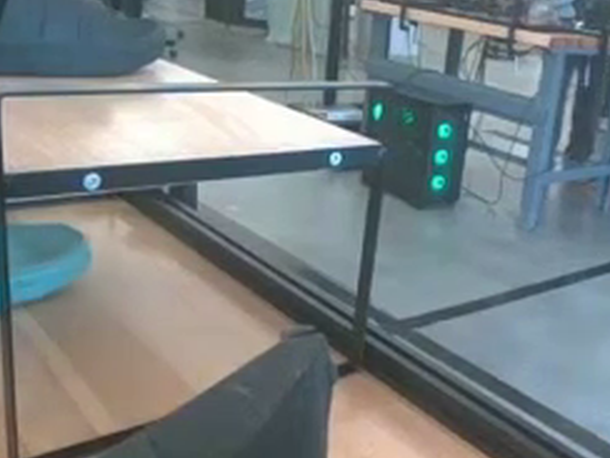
Judging from the image, how far is the spot at <476, 239> from the spot at <326, 234>, in m?

0.60 m

Which of these is closer to the viewer: the spot at <326, 234> or the spot at <256, 68>?

the spot at <326, 234>

The spot at <443, 13> — depth, in m?

3.29 m

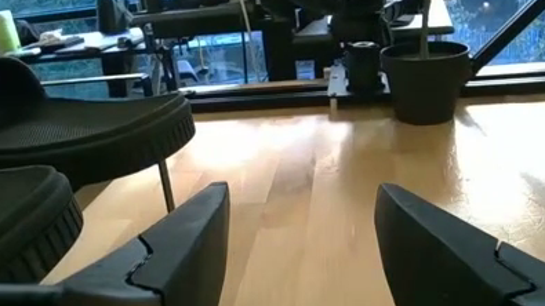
Judging from the image, how far is the spot at <36, 101> from the spot at <57, 211>, in m?

0.17 m

Which of these is closer to the viewer: the spot at <57, 211> or the spot at <494, 193>?

the spot at <57, 211>

The spot at <214, 14> — depth, in m?

1.11 m

